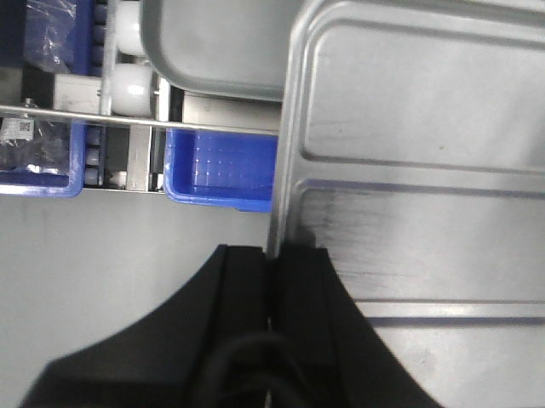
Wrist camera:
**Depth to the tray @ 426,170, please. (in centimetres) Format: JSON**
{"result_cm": 14.0}

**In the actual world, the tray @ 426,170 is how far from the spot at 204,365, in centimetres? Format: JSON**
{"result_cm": 10.2}

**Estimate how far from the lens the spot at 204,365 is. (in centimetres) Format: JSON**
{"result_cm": 6.7}

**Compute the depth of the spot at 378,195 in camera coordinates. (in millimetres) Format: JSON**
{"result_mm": 139}

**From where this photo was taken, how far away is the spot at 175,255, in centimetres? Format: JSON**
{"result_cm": 93.7}

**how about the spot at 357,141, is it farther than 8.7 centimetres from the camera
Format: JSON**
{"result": true}

